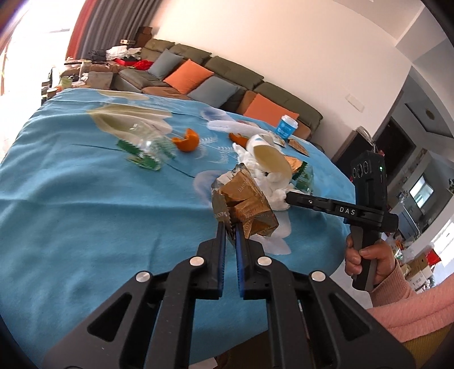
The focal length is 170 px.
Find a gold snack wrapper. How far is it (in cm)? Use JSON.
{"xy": [237, 197], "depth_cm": 12.9}
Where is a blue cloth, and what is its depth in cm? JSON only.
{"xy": [85, 218], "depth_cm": 9.9}
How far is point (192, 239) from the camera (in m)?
0.140
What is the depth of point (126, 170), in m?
0.156
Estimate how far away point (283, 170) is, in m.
0.237
